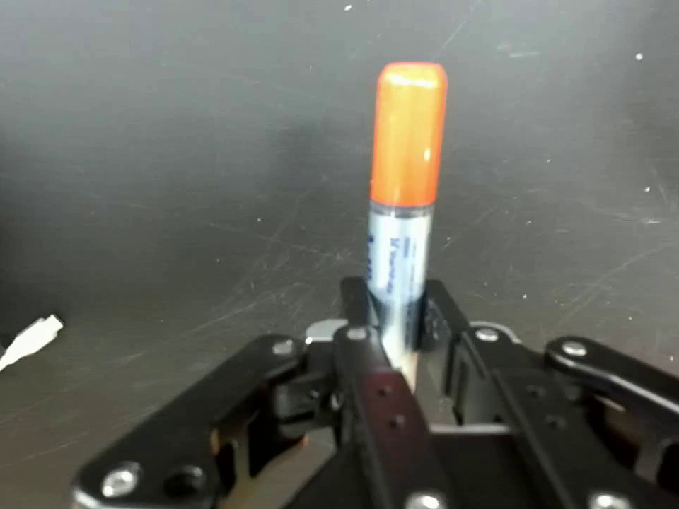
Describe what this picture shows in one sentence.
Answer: A black robotic gripper holds a white, orange-capped tube that looks like a marker or glue stick over a scuffed dark surface, with a white cable end at the left edge.
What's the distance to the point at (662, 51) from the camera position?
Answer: About 220mm
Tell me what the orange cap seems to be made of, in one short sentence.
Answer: The orange cap seems to be made of smooth, shiny plastic.
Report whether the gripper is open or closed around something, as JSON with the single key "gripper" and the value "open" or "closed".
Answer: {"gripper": "closed"}
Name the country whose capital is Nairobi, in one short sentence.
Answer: Nairobi is the capital of Kenya.
